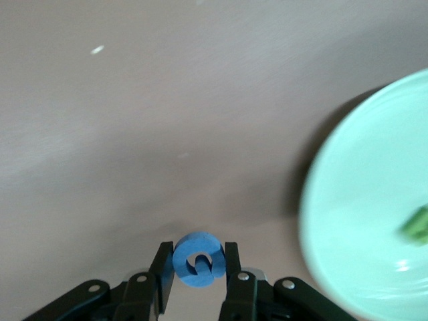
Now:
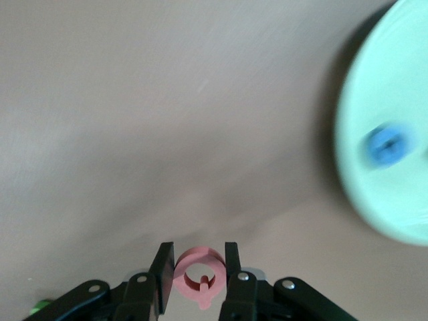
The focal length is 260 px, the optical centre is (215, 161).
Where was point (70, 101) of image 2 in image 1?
[65, 162]
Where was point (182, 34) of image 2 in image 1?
[166, 113]
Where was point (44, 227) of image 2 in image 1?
[34, 265]
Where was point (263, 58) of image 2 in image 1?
[237, 138]
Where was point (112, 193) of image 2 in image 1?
[95, 242]
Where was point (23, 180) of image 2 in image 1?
[20, 224]
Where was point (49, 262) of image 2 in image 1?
[36, 295]
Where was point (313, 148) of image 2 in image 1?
[280, 220]
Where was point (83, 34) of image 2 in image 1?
[81, 108]
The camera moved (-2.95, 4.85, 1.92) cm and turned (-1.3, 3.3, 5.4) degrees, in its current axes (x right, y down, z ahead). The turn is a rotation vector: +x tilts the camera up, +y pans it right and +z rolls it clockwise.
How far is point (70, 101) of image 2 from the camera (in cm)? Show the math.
In image 1: (65, 162)
Lens distortion: small
Corrected for the turn = (65, 162) rotated by (1.3, -3.3, -5.4) degrees = (45, 171)
Parallax in y = 171 − 101 = 70 px
Pixels from centre = 171 − 161 = 10 px
Depth = (focal length × move down − pixels from centre × move ahead) ÷ parallax = (260 × 4.85 − 10 × 1.92) ÷ 70 = (1261 − 19.2) ÷ 70 = 1241.8 ÷ 70 = 17.7 cm
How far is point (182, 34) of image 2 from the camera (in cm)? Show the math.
In image 1: (166, 113)
Lens distortion: small
Corrected for the turn = (166, 113) rotated by (1.3, -3.3, -5.4) degrees = (145, 112)
Parallax in y = 112 − 34 = 78 px
Pixels from centre = 112 − 161 = -49 px
Depth = (focal length × move down − pixels from centre × move ahead) ÷ parallax = (260 × 4.85 − (-49) × 1.92) ÷ 78 = (1261 − (-94.08)) ÷ 78 = 1355.08 ÷ 78 = 17.4 cm
